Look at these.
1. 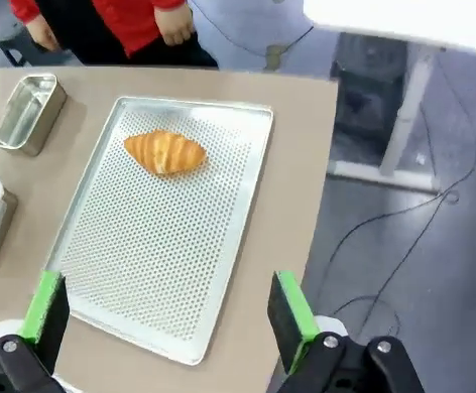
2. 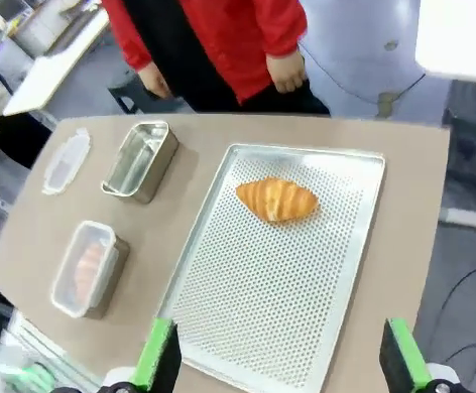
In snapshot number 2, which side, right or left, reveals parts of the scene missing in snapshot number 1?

Left

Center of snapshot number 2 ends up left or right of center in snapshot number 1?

Left

